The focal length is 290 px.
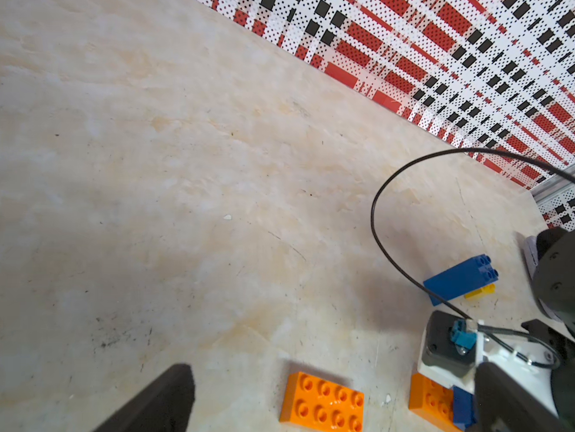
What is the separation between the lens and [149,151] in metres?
0.29

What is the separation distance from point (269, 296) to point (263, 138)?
0.590 ft

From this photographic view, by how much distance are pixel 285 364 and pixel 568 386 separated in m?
0.20

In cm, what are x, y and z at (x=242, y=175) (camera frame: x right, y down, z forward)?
(-4.4, -4.0, 31.9)

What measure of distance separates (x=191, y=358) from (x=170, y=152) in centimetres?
17.3

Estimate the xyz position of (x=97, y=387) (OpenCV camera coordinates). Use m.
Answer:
(-0.112, 0.096, 0.198)

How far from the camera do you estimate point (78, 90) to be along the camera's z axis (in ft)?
0.94

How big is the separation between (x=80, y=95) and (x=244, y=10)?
0.992ft

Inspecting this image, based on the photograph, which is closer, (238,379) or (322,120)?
(238,379)

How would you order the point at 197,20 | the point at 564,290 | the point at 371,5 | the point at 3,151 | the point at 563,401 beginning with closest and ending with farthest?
the point at 564,290 < the point at 563,401 < the point at 3,151 < the point at 197,20 < the point at 371,5

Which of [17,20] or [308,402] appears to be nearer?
[308,402]

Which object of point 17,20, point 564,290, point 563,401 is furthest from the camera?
point 17,20

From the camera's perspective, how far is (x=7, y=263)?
0.691 feet

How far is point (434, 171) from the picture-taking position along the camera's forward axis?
518 mm

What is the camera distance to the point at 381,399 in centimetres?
26.6

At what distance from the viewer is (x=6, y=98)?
0.848 feet

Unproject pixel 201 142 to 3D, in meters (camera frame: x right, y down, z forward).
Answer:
(-0.085, -0.071, 0.317)

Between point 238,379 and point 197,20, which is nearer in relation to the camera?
point 238,379

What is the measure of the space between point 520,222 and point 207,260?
680mm

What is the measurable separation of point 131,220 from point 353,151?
29.9 centimetres

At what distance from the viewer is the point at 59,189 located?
243mm

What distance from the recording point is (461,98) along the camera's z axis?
0.57 meters

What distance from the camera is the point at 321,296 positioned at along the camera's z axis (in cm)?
29.1
